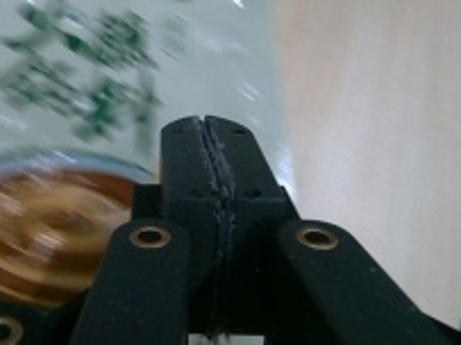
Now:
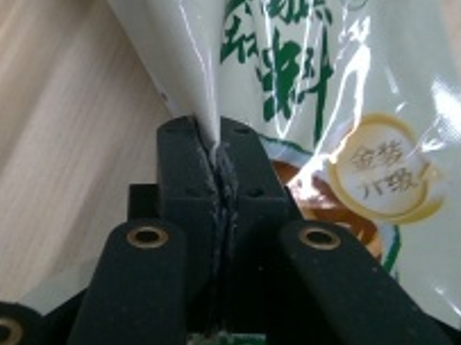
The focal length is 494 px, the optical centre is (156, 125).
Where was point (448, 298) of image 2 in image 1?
hidden
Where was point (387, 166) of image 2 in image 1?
hidden
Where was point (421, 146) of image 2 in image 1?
hidden
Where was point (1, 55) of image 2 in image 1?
out of view
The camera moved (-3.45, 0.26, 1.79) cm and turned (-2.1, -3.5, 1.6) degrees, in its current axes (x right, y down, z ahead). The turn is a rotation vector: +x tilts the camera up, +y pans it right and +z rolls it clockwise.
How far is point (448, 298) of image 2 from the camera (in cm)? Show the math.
Same point in image 1: hidden, so can't triangulate
Depth by eye ≈ 9.2 cm
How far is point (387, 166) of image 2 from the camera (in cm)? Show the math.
Same point in image 1: hidden, so can't triangulate
Depth by eye ≈ 11.7 cm
